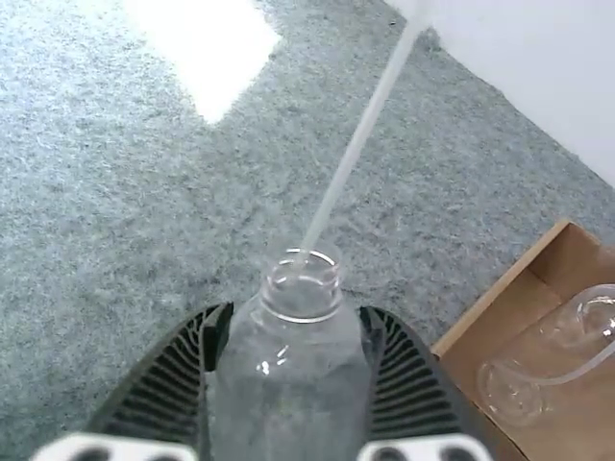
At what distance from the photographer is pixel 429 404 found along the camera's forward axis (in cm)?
8.7

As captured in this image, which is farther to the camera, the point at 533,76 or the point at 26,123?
the point at 533,76

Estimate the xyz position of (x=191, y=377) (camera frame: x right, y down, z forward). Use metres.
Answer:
(-0.027, 0.032, 0.095)

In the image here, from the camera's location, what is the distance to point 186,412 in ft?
0.280

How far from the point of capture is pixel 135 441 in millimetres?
74

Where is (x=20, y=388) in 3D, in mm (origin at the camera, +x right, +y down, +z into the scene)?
(-145, 77, 212)

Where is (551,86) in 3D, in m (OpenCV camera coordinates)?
(0.256, -0.158, 0.474)

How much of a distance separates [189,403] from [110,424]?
16 mm

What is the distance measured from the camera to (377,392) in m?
0.093

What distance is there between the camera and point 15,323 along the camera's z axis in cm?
22.9

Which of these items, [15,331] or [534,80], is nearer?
[15,331]

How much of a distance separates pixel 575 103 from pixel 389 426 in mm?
492

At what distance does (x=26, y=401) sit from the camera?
0.209 meters

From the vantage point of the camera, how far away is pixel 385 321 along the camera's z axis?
11.8 cm

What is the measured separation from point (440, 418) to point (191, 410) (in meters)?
0.049

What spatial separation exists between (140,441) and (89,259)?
21.2 cm

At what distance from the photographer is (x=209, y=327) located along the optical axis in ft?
0.359

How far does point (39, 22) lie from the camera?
14.57 inches

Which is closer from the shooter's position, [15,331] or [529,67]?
[15,331]

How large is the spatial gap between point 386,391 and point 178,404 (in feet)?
0.141

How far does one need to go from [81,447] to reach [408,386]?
0.062 metres
